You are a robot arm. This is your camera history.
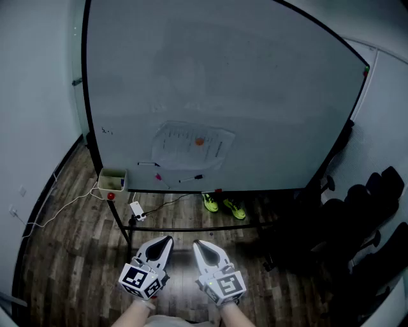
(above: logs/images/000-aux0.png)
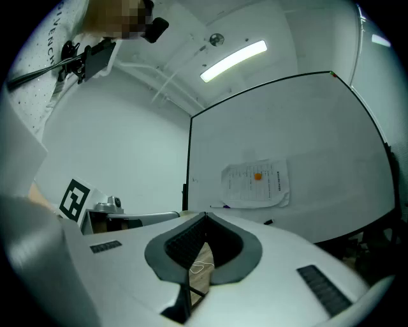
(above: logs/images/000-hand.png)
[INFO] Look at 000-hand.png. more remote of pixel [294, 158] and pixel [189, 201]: Pixel [189, 201]
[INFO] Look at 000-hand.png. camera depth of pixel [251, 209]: 37.2 cm
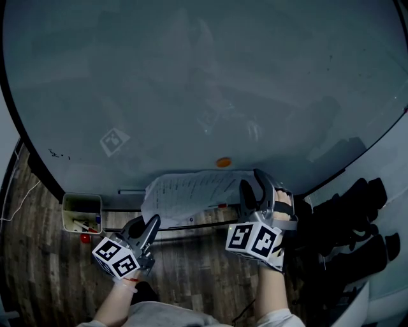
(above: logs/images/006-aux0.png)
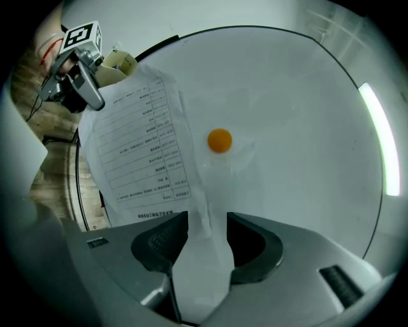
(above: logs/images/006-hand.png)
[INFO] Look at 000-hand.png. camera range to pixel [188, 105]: 254.9 cm
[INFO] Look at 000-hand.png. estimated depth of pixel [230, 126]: 57.3 cm
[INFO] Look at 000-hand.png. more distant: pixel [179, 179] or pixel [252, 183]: Pixel [179, 179]
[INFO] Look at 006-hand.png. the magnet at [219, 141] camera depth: 11.4 cm
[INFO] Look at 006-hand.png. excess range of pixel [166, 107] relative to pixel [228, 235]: 5.4 cm
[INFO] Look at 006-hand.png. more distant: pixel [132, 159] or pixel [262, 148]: Pixel [132, 159]
